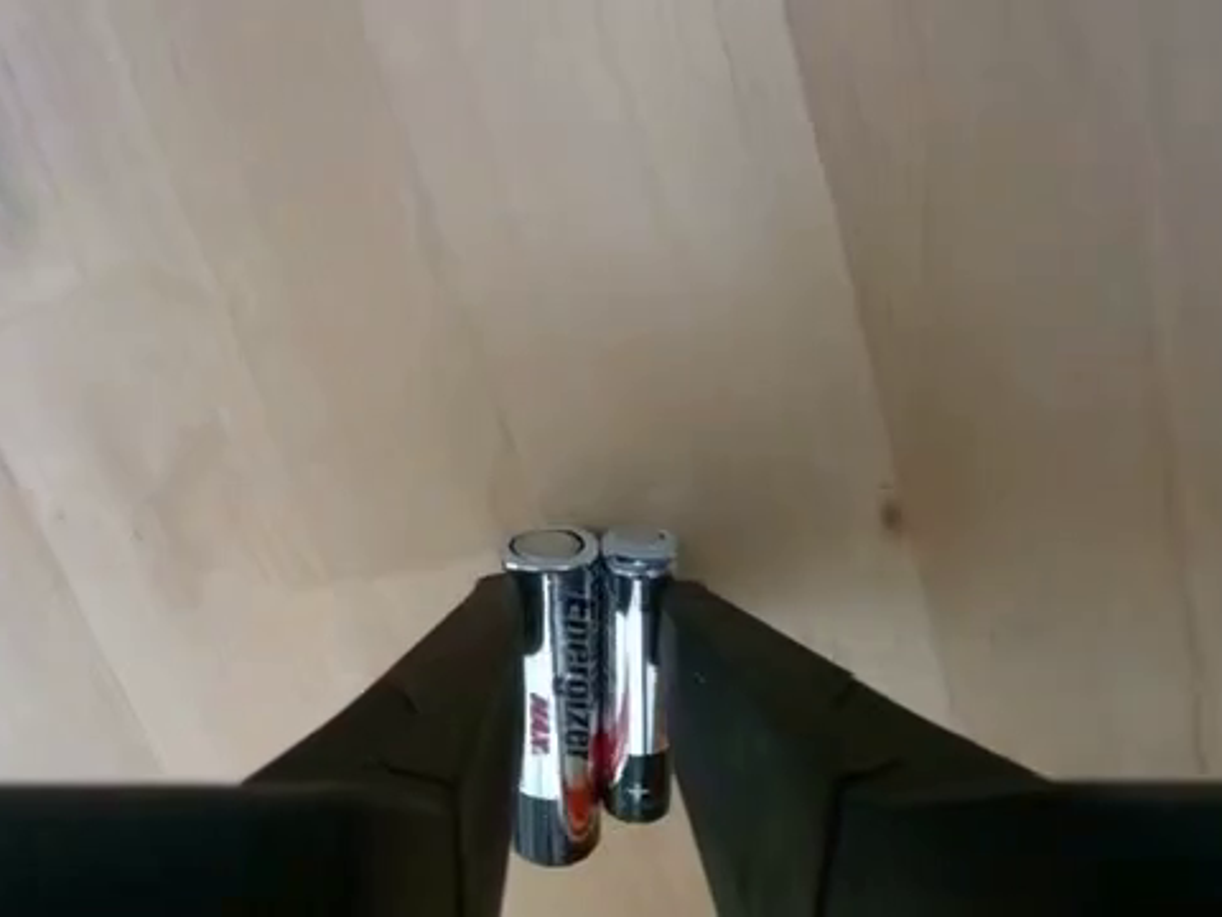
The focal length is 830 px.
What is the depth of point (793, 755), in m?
0.07
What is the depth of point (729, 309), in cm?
10.3
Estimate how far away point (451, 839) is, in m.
0.05
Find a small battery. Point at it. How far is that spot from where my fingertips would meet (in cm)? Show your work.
Where the fingertips would meet: at (610, 612), depth ≈ 11.0 cm
Small battery: at (637, 548), depth ≈ 10.7 cm
Forward = object depth - fingertip depth = 10.7 - 11.0 = -0.3 cm
Right of the fingertips ≈ 0.3 cm
Down from the fingertips ≈ -0.9 cm
Total distance = sqrt(forward^2 + right^2 + down^2) = sqrt((-0.3)^2 + 0.3^2 + (-0.9)^2) = 1.0 cm
